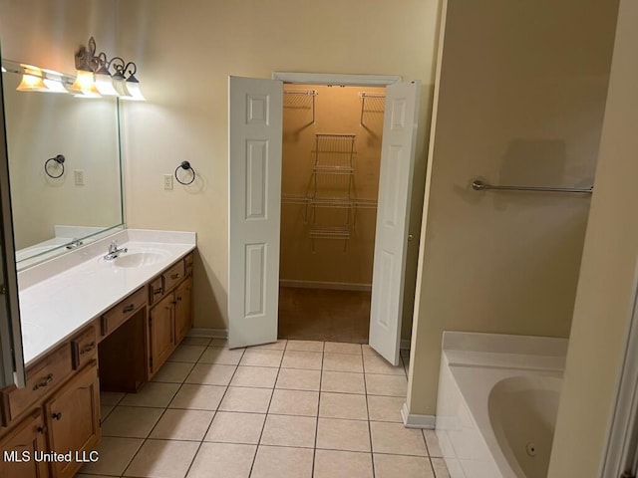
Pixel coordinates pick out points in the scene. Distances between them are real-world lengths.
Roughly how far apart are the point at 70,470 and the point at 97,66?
2.41 meters

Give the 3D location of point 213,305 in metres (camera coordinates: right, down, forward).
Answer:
(-0.87, 0.55, 3.80)

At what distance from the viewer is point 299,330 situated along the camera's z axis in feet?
13.3

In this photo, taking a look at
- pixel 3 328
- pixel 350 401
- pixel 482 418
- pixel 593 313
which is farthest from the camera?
pixel 350 401

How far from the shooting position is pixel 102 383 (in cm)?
291

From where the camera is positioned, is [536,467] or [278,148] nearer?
[536,467]

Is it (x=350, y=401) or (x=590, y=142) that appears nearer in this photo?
(x=590, y=142)

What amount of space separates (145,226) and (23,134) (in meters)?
1.31

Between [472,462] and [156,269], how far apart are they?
210 centimetres

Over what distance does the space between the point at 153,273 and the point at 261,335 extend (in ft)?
3.76

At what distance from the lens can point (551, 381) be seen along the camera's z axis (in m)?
2.33

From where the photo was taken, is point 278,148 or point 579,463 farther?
point 278,148

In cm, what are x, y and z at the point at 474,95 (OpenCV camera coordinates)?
(78, -73, 233)

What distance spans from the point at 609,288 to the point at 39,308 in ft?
7.44

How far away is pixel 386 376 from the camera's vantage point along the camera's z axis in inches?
130

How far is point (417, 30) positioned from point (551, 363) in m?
2.41

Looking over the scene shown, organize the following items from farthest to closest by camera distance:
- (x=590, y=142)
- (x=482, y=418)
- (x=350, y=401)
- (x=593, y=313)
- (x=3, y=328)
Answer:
1. (x=350, y=401)
2. (x=590, y=142)
3. (x=482, y=418)
4. (x=3, y=328)
5. (x=593, y=313)

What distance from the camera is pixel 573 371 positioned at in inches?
43.3

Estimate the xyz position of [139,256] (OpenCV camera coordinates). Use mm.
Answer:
(-1296, 126, 3322)

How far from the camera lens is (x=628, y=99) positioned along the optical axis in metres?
0.95

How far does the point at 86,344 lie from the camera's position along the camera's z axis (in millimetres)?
2068

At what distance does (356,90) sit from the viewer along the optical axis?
188 inches

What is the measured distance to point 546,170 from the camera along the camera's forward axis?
2391 mm
